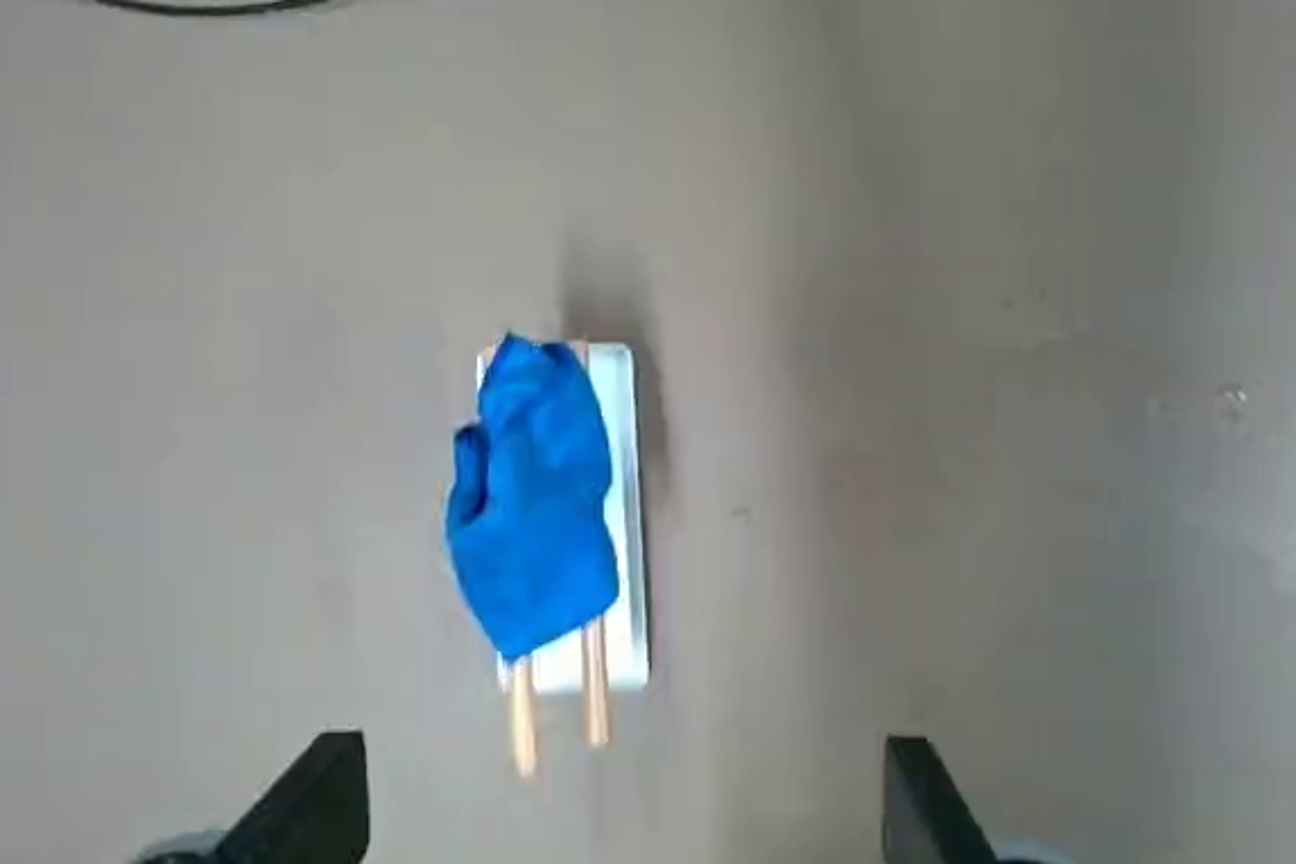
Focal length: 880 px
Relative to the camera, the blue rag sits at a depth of 443 millimetres.
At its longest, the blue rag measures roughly 163 millimetres.
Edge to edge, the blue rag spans 82 millimetres.
